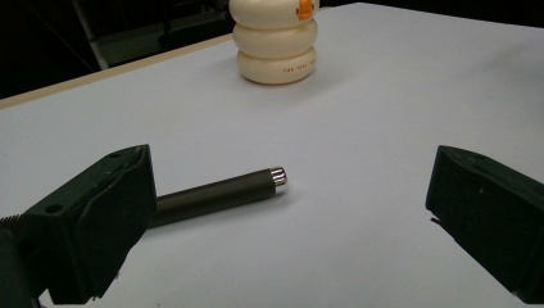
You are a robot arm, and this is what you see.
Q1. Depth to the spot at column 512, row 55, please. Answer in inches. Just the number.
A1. 14.8

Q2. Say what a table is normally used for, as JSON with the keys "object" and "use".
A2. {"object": "table", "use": "holding things up at a convenient height"}

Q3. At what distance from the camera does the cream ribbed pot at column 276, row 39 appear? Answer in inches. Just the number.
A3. 11.9

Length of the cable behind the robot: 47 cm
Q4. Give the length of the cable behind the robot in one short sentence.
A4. The cable behind the robot is 47 cm long.

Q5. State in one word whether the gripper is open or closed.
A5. Open

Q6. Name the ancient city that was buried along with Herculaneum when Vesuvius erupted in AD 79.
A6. Pompeii

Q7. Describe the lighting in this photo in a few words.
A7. Dim, soft indoor light

